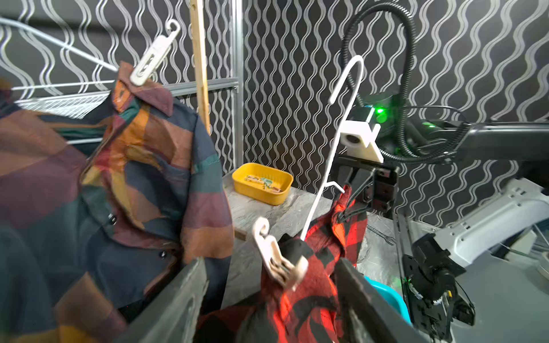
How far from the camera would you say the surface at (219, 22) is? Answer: 70.9 cm
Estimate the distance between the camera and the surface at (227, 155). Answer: 93.0 cm
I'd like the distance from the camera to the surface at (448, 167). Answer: 62.2 cm
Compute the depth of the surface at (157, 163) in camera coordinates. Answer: 26.2 cm
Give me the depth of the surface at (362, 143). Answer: 26.6 cm
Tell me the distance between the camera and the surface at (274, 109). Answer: 82.9 cm
